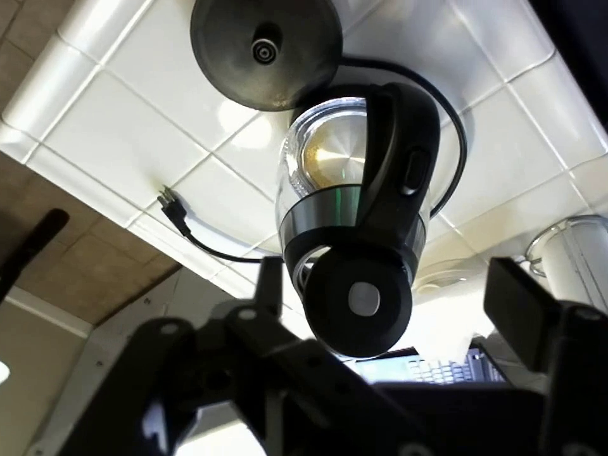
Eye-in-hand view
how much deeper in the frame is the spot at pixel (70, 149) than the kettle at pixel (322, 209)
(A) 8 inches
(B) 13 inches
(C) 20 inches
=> A
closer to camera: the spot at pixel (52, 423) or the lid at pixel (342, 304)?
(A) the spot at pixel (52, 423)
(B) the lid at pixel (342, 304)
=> B
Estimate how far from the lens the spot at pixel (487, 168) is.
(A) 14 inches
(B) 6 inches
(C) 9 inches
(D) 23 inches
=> D
